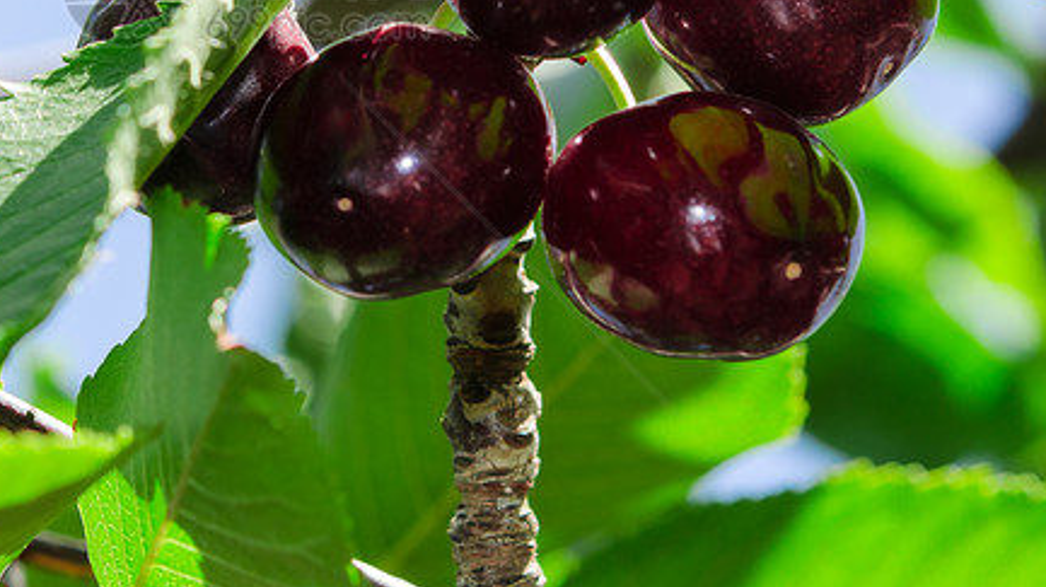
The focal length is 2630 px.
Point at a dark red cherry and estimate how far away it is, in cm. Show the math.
Position in the image: (704, 225)
Edge pixels: (544, 204), (861, 250)
Apparent size = sqrt((861 - 544)^2 + (250 - 204)^2) = 320 px
Actual size: about 2.5 cm
Distance = focal length * actual size / apparent size = 2630 * 2.5 / 320 = 20.5 cm
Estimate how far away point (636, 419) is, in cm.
29.9
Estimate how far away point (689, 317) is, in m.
0.203
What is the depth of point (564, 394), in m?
0.300
